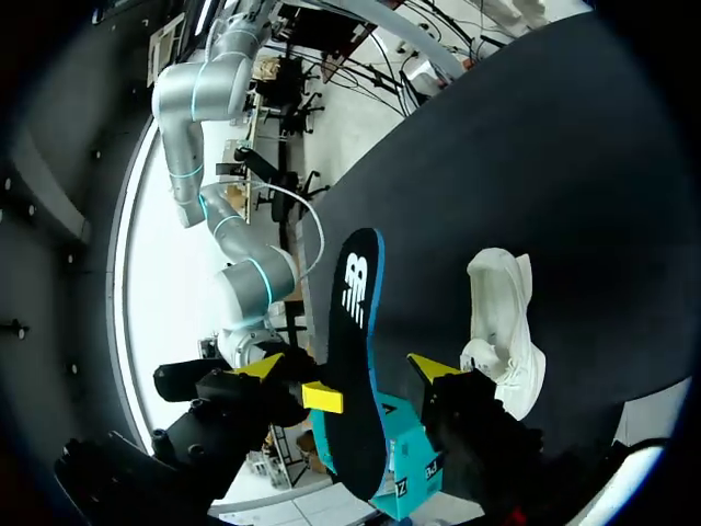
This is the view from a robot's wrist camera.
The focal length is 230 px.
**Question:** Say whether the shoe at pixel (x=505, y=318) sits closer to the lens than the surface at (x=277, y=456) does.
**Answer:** yes

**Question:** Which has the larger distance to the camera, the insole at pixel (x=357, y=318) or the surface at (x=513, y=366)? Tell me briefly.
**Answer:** The more distant is the surface at (x=513, y=366).

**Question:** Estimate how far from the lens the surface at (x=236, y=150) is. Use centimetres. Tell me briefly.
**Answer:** Around 202cm.

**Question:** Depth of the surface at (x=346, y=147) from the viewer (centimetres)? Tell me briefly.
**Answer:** Somewhere near 210cm.

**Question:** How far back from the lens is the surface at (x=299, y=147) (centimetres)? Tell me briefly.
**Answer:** Close to 315cm.

